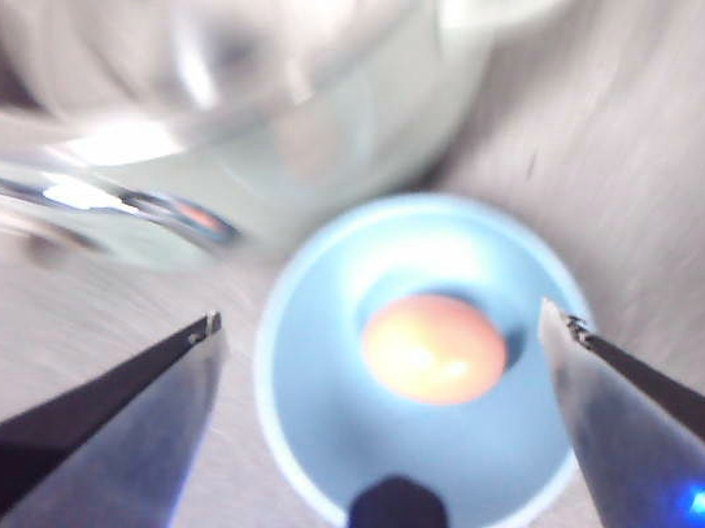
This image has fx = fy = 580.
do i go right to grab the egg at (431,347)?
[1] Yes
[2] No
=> 1
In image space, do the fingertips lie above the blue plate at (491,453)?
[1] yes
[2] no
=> 1
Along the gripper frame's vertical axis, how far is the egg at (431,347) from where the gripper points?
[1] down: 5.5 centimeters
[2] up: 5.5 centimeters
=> 1
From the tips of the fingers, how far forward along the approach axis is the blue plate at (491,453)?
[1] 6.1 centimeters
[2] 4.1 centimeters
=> 1
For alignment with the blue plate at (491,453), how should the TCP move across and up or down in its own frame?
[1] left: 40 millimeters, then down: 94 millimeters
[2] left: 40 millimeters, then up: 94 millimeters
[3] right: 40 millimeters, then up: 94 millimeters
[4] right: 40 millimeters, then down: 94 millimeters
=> 4
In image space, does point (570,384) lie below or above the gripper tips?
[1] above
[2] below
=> 2
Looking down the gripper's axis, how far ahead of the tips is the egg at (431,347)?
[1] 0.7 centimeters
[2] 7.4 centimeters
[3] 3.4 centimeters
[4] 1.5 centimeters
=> 2
